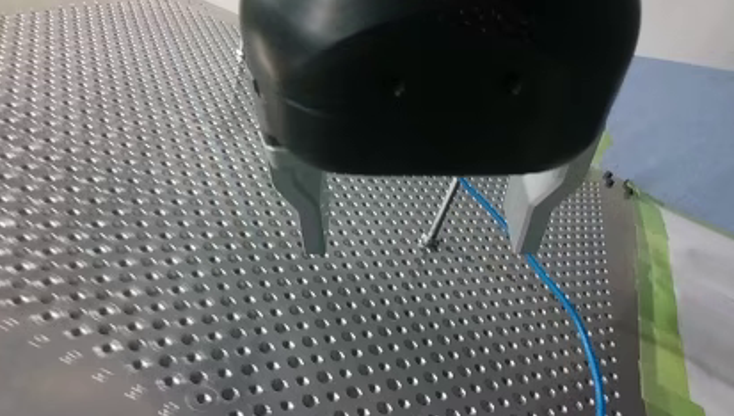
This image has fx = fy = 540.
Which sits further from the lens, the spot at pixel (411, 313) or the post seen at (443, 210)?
Looks like the post seen at (443, 210).
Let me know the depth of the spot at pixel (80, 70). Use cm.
It's 56.8 centimeters away.
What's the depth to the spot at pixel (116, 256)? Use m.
It's roughly 0.359 meters from the lens.
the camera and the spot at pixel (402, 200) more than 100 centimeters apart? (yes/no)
no
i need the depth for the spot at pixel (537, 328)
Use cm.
That's 43.3 centimeters.
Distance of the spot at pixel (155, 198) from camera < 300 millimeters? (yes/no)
no
